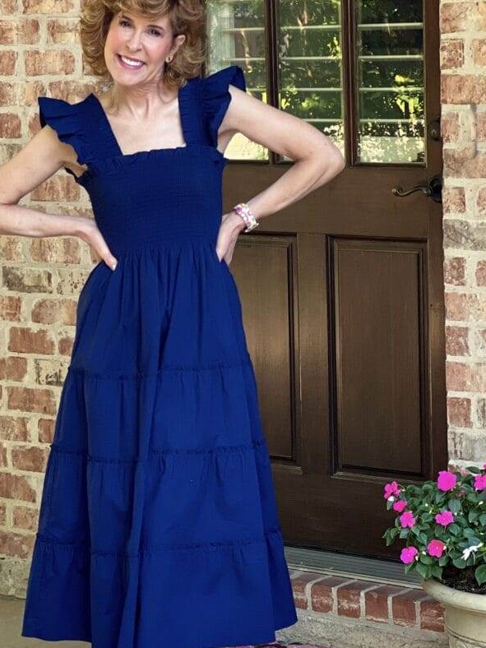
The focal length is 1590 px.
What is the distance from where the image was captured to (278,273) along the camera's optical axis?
4814mm

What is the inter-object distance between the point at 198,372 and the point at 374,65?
1.39 metres

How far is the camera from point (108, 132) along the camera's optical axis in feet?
11.9

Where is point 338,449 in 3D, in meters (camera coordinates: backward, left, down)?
(-4.78, -0.29, 0.38)

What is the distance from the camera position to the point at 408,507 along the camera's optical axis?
374 cm

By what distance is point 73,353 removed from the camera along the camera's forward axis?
12.4 feet

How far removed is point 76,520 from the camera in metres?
3.69

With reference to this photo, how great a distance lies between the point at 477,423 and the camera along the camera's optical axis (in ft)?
13.5

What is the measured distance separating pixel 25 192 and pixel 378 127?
4.06 feet

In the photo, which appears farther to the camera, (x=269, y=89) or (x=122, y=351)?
(x=269, y=89)

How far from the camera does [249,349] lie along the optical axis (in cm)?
492

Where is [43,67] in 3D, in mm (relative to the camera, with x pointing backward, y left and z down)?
(-4953, 619, -798)

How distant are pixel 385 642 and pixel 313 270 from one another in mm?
1113

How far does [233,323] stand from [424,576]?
73 cm

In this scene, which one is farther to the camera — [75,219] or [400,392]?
[400,392]

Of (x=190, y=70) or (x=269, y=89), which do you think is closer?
(x=190, y=70)

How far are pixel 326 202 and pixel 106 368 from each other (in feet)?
4.18

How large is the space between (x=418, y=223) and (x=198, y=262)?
1.04 metres

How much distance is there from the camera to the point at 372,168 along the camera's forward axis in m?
4.56

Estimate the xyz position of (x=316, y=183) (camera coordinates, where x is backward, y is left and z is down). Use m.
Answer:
(-3.75, -0.17, -0.33)

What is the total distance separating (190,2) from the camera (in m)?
3.57
